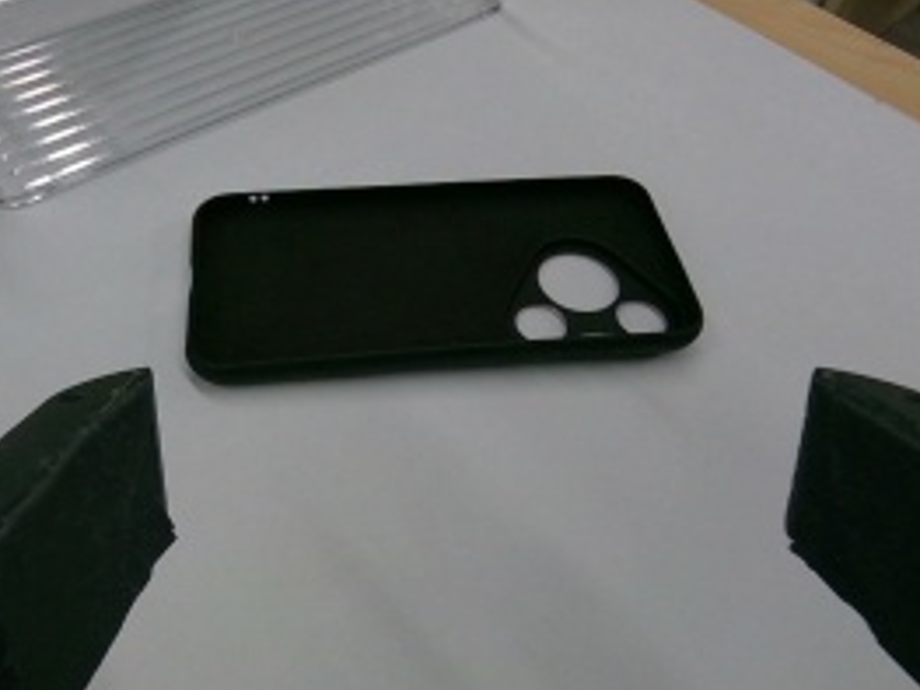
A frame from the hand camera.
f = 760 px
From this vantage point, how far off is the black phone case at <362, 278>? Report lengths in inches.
About 10.3 inches.
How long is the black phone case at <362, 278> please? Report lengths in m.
About 0.171 metres.
